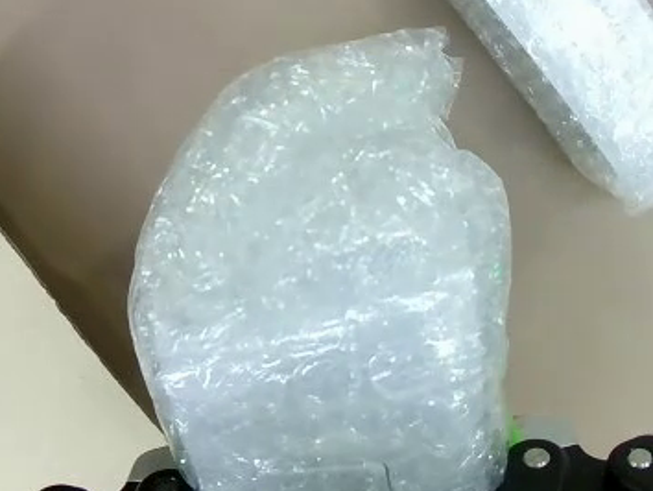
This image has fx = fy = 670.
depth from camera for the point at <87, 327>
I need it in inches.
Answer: approximately 14.8 in
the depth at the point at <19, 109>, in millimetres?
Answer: approximately 348 mm
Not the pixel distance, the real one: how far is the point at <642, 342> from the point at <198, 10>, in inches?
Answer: approximately 11.4 in
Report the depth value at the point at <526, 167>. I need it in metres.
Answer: approximately 0.312 m
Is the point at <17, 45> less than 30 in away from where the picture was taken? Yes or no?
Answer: yes
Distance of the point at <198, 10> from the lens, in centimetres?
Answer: approximately 31.8 cm
